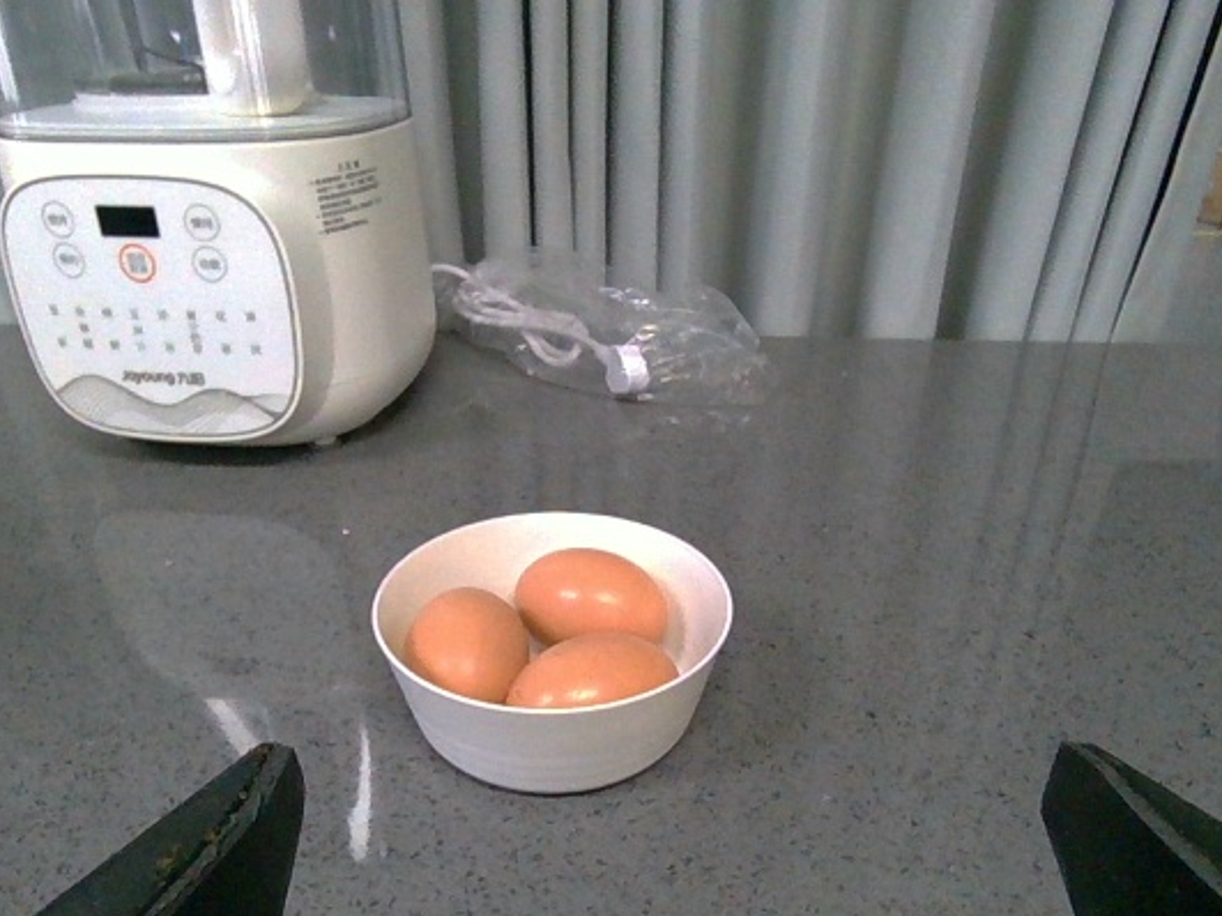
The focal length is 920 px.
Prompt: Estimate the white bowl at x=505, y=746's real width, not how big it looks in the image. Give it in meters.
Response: 0.11 m

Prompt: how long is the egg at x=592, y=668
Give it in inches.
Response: 2 in

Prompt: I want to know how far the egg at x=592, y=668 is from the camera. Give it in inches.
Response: 11 in

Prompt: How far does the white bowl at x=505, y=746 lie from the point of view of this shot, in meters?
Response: 0.27 m

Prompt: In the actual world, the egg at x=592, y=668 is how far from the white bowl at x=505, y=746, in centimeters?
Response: 3 cm

